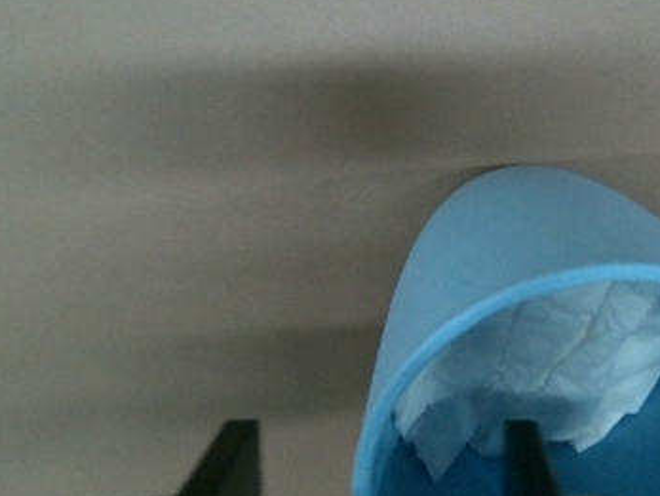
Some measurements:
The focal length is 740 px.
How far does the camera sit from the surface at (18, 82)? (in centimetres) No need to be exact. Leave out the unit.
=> 21
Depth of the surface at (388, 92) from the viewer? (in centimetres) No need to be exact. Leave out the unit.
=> 20
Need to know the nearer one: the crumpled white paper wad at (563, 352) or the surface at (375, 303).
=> crumpled white paper wad at (563, 352)
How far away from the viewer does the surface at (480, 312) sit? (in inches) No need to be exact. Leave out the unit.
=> 4
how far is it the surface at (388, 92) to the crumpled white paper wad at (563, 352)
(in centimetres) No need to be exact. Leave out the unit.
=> 8
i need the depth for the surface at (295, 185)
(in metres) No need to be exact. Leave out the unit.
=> 0.21
